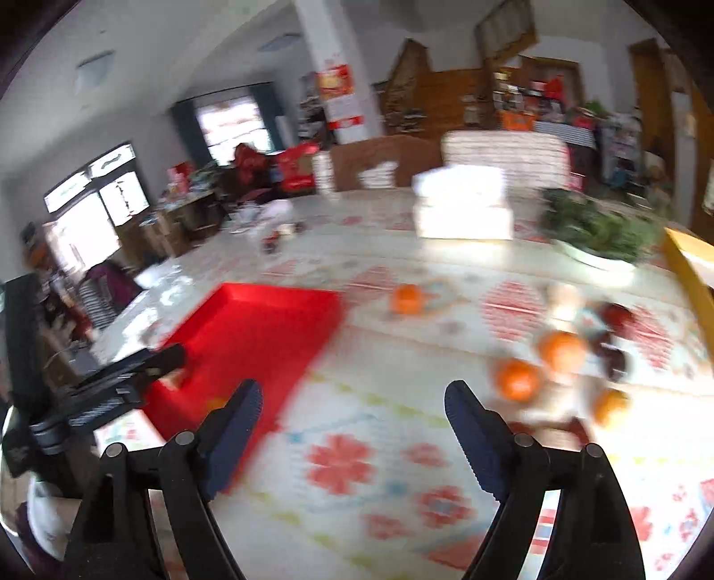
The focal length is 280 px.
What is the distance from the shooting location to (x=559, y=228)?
28.8 centimetres

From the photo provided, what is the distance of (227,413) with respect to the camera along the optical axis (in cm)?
8.3

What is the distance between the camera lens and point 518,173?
667mm

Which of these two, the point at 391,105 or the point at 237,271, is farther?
the point at 391,105

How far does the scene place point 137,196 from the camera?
3420 mm

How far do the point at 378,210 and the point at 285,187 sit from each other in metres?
2.53

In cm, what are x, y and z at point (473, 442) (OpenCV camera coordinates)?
(4.0, 4.5, 7.7)

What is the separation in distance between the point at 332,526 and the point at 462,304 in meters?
0.25

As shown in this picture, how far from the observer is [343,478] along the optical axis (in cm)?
17.4

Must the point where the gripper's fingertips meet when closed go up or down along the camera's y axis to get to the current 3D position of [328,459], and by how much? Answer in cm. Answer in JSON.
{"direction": "down", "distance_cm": 8.1}

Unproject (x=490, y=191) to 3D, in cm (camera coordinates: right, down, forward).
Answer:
(20.9, -17.6, 35.0)

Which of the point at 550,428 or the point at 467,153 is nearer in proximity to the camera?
the point at 550,428

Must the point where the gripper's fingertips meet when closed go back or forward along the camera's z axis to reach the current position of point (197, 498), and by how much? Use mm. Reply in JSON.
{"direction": "back", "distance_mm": 82}

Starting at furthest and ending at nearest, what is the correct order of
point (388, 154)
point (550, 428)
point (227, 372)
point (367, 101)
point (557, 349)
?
point (367, 101)
point (388, 154)
point (227, 372)
point (557, 349)
point (550, 428)

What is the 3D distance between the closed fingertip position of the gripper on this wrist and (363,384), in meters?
0.11

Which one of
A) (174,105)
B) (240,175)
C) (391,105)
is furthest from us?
(174,105)

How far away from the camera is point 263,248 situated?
562 mm

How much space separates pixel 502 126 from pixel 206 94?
5909 mm

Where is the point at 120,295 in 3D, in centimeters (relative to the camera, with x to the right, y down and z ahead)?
(-106.4, -5.8, 92.6)

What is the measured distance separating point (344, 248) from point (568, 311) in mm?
356

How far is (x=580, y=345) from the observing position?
6.55 inches

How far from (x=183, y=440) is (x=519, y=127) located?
2.74 m

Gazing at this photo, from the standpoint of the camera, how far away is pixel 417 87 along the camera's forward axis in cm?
309.0

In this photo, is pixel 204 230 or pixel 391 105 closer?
pixel 391 105

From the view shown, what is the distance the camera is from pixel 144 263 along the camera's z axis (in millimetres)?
3672

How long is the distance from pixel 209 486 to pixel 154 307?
63.0 cm

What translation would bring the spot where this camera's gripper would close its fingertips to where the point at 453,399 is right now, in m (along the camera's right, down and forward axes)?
(0.038, -0.001, -0.031)
